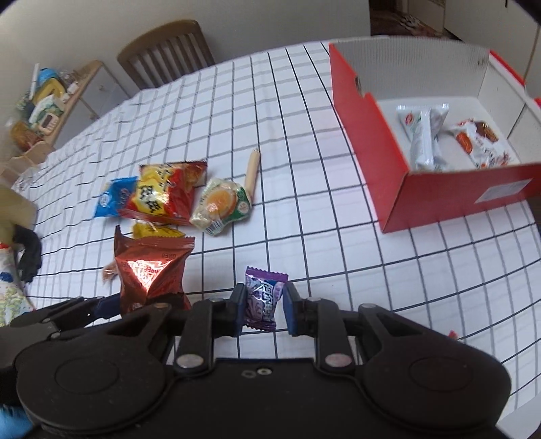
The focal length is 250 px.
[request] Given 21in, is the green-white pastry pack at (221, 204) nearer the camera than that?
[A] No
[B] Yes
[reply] [B] Yes
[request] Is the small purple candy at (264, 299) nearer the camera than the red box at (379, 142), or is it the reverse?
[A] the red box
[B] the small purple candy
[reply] [B] the small purple candy
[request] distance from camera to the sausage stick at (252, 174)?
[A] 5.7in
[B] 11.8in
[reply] [B] 11.8in
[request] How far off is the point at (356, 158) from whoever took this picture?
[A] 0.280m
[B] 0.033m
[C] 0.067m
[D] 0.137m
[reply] [A] 0.280m
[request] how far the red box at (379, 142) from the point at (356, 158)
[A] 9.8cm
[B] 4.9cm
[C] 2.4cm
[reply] [A] 9.8cm
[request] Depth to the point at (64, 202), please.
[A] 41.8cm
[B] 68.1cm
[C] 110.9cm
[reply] [A] 41.8cm
